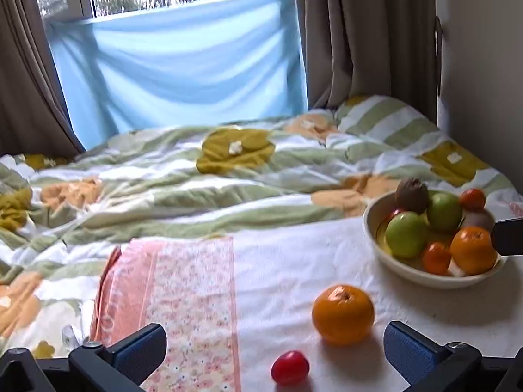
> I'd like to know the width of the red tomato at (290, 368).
3.5 centimetres.
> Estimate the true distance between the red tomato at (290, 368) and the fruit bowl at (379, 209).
26.5 centimetres.
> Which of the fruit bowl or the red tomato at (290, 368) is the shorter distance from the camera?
The red tomato.
